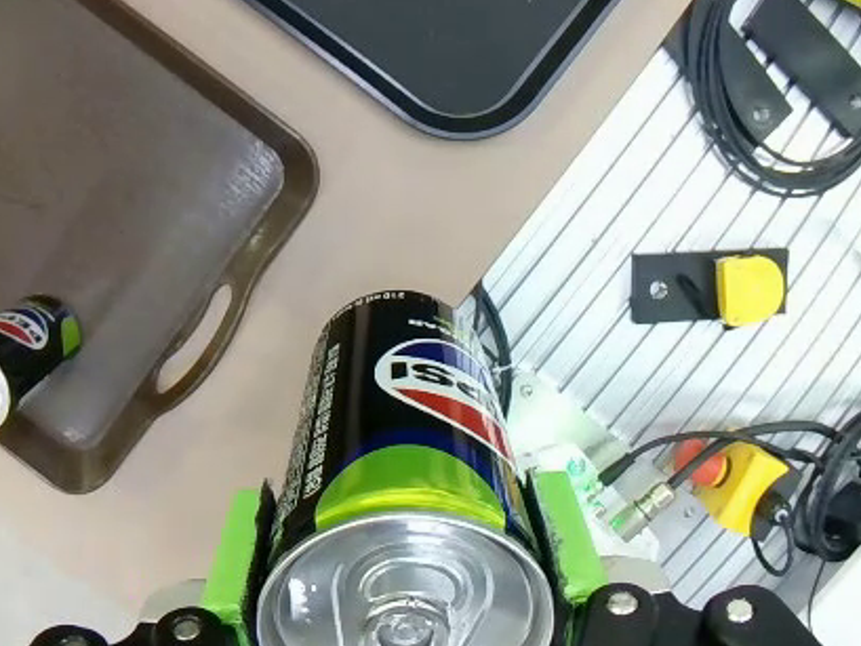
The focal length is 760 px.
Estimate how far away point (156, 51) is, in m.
0.44
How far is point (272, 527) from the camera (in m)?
0.13
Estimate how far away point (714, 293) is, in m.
0.62
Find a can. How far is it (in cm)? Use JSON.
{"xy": [405, 600], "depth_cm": 10.9}
